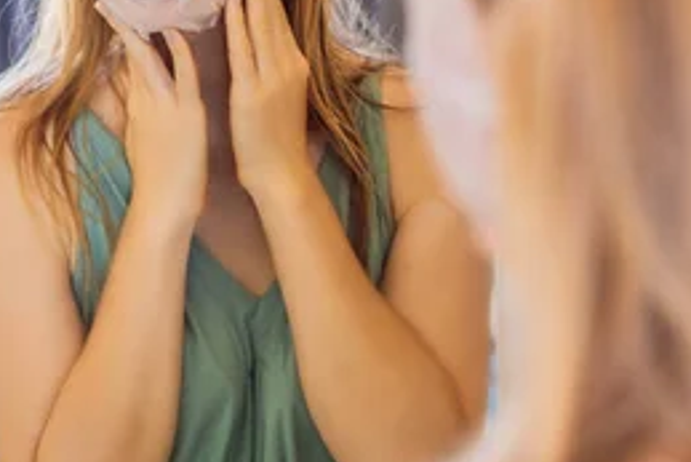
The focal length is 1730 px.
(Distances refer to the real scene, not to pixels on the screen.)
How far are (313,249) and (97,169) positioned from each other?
0.63 feet

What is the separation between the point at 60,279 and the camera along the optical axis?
1.45 meters

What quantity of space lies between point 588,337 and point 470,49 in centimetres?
30

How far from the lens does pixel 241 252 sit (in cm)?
144

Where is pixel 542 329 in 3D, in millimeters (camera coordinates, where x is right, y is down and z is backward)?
(105, 52, -918)

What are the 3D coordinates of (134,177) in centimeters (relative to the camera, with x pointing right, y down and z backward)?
(-17, -4, -144)

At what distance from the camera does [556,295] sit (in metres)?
0.92

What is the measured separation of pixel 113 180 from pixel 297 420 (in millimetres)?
251

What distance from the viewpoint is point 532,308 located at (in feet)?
3.03

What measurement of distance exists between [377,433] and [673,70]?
2.01 ft

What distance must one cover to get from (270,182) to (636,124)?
566 millimetres

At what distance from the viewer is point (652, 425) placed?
35.3 inches

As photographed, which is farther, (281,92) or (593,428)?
(281,92)

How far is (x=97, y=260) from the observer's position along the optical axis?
1446mm

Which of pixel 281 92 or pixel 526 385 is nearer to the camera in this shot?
pixel 526 385

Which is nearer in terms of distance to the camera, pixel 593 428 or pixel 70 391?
pixel 593 428

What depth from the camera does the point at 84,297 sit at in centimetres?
145

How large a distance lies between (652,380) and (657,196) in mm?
96

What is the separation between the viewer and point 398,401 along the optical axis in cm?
143

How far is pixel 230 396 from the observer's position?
1446mm

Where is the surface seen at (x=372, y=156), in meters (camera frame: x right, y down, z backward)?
(0.02, -0.06, -1.43)
